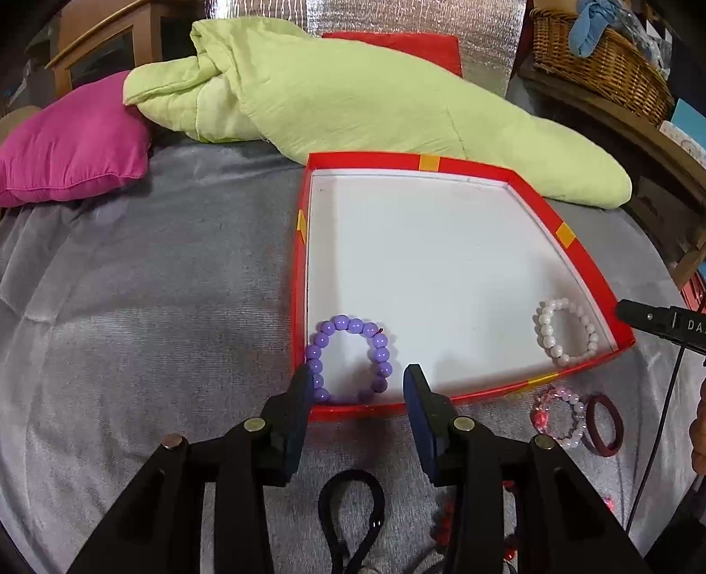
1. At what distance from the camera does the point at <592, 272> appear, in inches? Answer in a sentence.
The point at <592, 272> sits 7.6 inches from the camera.
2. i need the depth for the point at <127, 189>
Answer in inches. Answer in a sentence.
The depth of the point at <127, 189> is 12.0 inches.
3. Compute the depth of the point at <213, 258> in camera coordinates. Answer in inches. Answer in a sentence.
The camera sees the point at <213, 258> at a depth of 8.5 inches.
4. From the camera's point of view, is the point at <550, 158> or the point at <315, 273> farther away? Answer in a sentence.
Of the point at <315, 273> and the point at <550, 158>, the one sitting further away is the point at <550, 158>.
